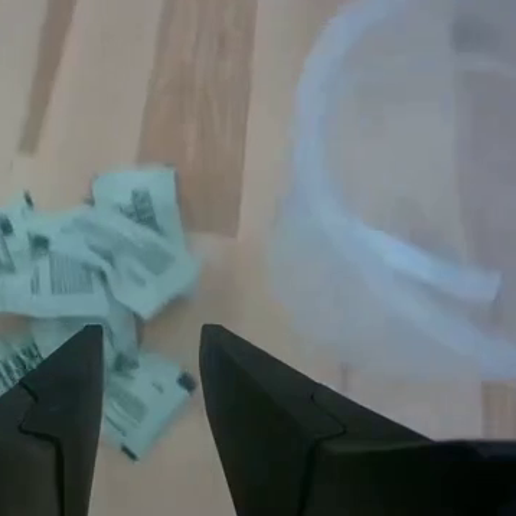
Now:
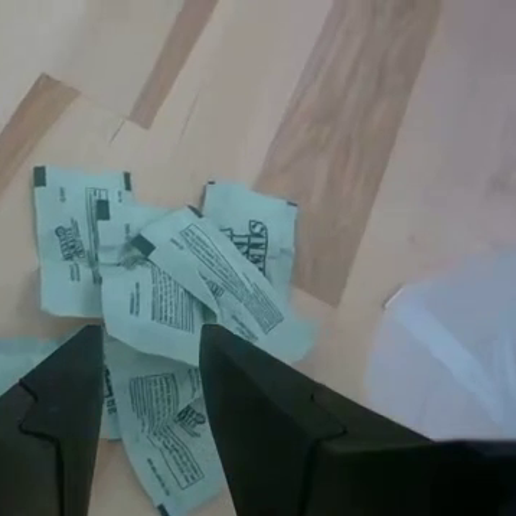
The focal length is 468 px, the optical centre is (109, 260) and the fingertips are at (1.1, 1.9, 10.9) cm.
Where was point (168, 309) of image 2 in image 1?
[66, 281]
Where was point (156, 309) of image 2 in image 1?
[55, 284]
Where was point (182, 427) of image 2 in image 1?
[117, 374]
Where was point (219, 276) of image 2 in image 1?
[111, 243]
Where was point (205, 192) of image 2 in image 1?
[92, 185]
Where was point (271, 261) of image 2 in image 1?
[160, 217]
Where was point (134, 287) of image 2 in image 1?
[34, 274]
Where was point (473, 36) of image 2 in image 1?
out of view
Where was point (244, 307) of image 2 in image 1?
[136, 261]
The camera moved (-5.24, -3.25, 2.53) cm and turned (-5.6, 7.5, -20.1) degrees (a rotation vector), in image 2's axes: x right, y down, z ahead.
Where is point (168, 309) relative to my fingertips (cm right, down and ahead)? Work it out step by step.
Match in image 1: (66, 281)
Lens distortion: small
Without the rotation = (66, 281) rotated by (5.6, -7.5, 20.1) degrees = (7, 209)
Parallax in x = 7 - 168 = -161 px
Pixels from centre = 7 - 109 = -102 px
Depth = (focal length · move right - pixels from centre · move ahead) / parallax = (468 · (-5.24) - (-102) · 2.53) / (-161) = (-2452.32 - (-258.06)) / (-161) = -2194.26 / (-161) = 13.6 cm
Right of the camera = (x - centre x) · depth / focal length = (168 - 109) · 13.6 / 468 = 1.7 cm
Down from the camera = (y - centre y) · depth / focal length = (309 - 260) · 13.6 / 468 = 1.4 cm
From the fingertips = (right, down, depth) - fingertips = (1.7, 1.4, 13.6) - (1.1, 1.9, 10.9) = (0.6, -0.5, 2.7) cm
Between the fingers? no
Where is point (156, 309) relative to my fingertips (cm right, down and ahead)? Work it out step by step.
Match in image 1: (55, 284)
Lens distortion: small
Without the rotation = (55, 284) rotated by (5.6, -7.5, 20.1) degrees = (-4, 208)
Parallax in x = -4 - 156 = -160 px
Pixels from centre = -4 - 109 = -113 px
Depth = (focal length · move right - pixels from centre · move ahead) / parallax = (468 · (-5.24) - (-113) · 2.53) / (-160) = (-2452.32 - (-285.89)) / (-160) = -2166.43 / (-160) = 13.5 cm
Right of the camera = (x - centre x) · depth / focal length = (156 - 109) · 13.5 / 468 = 1.4 cm
Down from the camera = (y - centre y) · depth / focal length = (309 - 260) · 13.5 / 468 = 1.4 cm
From the fingertips = (right, down, depth) - fingertips = (1.4, 1.4, 13.5) - (1.1, 1.9, 10.9) = (0.3, -0.5, 2.6) cm
Between the fingers? no
